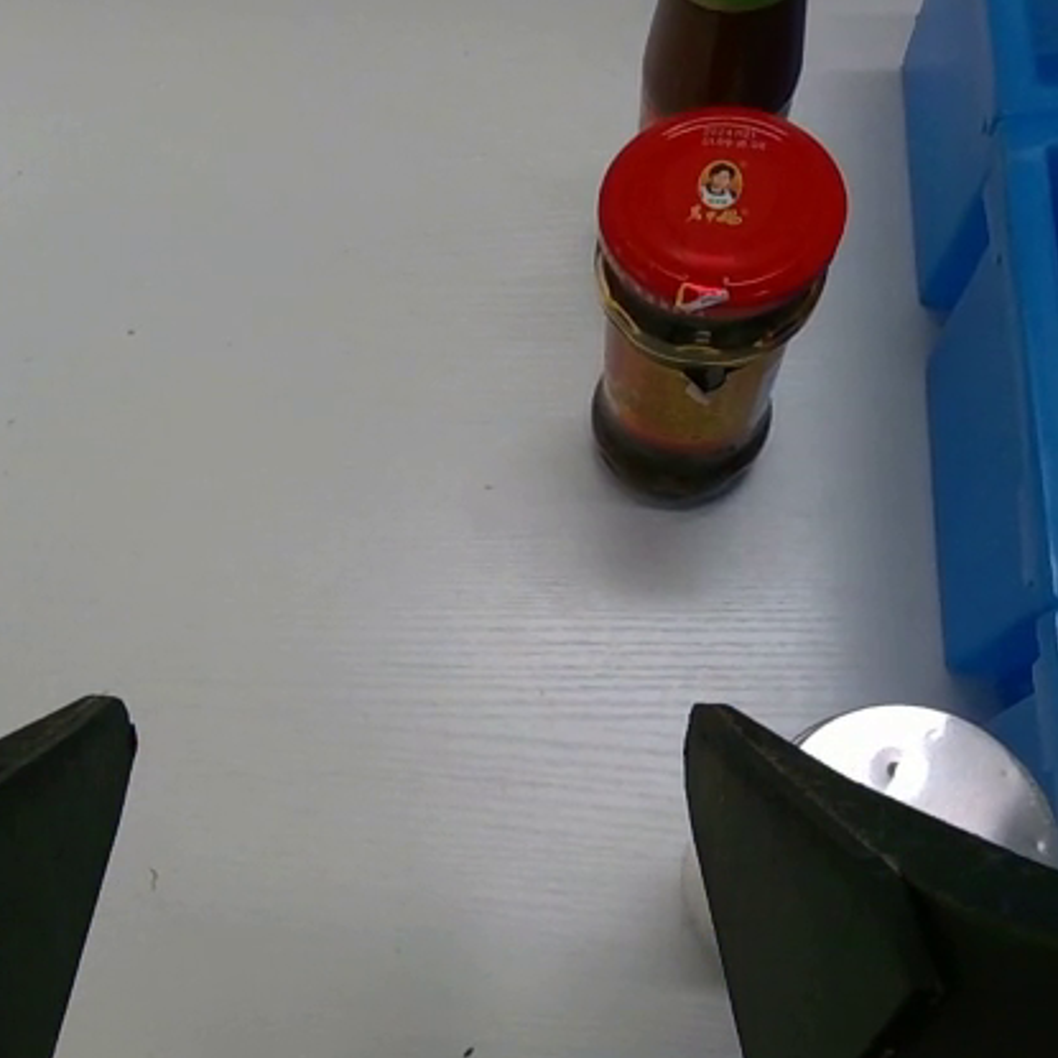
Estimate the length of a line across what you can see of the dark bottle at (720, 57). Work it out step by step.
Actual span ≈ 5.0 cm
Edges: (646, 57), (801, 57)
Apparent span = 801 − 646 = 155 px
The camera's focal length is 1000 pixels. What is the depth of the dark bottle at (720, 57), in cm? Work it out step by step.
Distance from the camera = focal length × actual span ÷ apparent span = 1000 × 5.0 ÷ 155 = 32.3 cm
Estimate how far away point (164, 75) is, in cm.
49.1
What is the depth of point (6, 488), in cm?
42.8
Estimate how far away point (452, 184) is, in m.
0.447
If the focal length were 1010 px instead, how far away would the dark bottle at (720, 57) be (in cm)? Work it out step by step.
Distance from the camera = focal length × actual span ÷ apparent span = 1010 × 5.0 ÷ 155 = 32.6 cm
